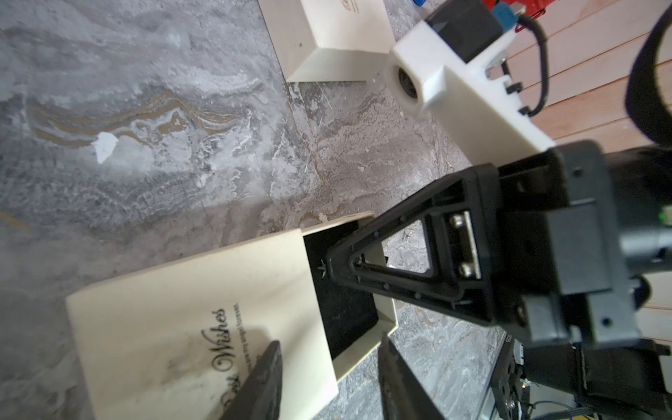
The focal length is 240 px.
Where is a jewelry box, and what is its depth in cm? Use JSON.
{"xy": [189, 320], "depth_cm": 8.0}
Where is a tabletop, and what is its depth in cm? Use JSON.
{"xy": [145, 163], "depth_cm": 10.6}
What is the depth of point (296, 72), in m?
0.151
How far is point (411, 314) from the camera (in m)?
0.214
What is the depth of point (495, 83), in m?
0.107
